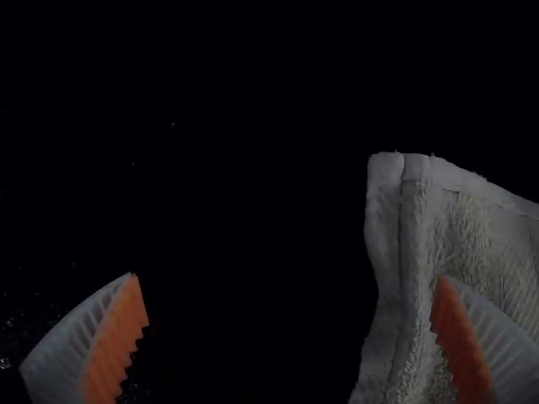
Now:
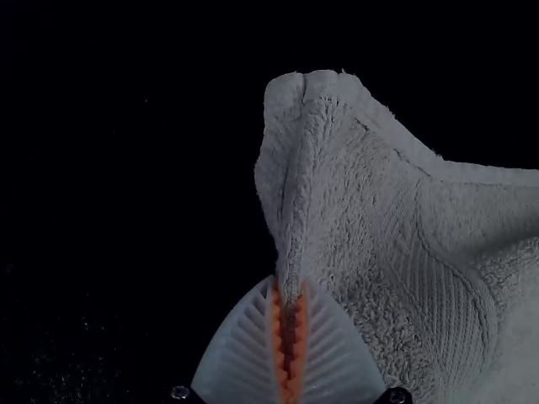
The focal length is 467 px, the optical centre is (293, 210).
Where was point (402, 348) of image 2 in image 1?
out of view
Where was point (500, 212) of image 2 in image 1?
out of view
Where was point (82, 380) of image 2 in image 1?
out of view
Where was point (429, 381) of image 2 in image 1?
out of view
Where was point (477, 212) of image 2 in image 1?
out of view
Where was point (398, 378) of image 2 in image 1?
out of view
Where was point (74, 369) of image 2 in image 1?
out of view
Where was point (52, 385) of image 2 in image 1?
out of view
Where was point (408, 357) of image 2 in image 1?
out of view
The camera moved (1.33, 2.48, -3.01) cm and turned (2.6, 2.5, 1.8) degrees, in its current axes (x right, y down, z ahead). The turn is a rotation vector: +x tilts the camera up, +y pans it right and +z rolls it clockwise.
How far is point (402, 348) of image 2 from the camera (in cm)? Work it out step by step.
Match in image 1: out of view, so can't triangulate
Depth by eye: about 14.9 cm
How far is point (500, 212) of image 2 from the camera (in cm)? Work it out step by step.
Match in image 1: out of view, so can't triangulate
Depth by eye: about 16.3 cm
